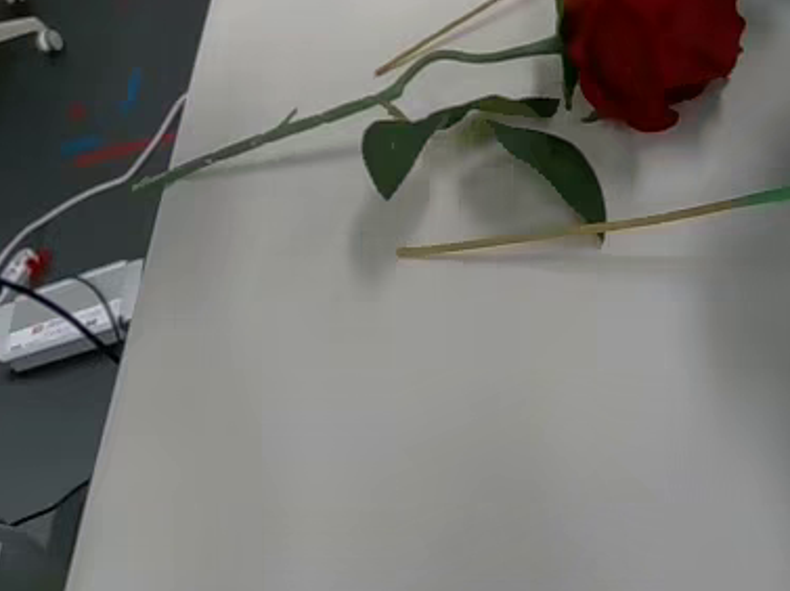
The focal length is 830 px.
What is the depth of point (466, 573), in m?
0.265
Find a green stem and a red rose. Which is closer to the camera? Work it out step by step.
Green stem: pixel (405, 78), depth ~ 41.0 cm
Red rose: pixel (635, 32), depth ~ 30.1 cm
Comparison: 30.1 < 41.0
Closer: red rose
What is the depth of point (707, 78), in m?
0.311
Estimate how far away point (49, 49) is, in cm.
219.7
